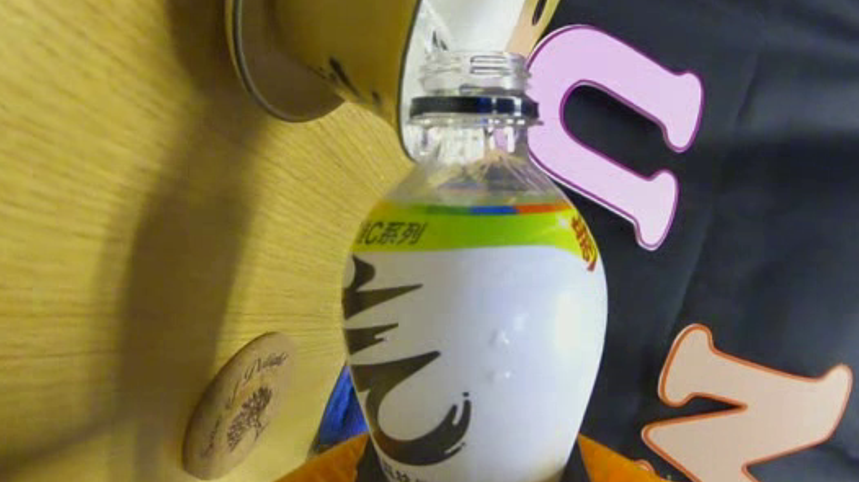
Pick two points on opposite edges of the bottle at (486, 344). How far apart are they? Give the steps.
Physical span ≈ 5.9 cm
Edges: (347, 344), (603, 344)
Span in pixels = 603 - 347 = 256 px
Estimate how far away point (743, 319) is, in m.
0.679
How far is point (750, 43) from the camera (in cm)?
81.1
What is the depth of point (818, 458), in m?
0.582
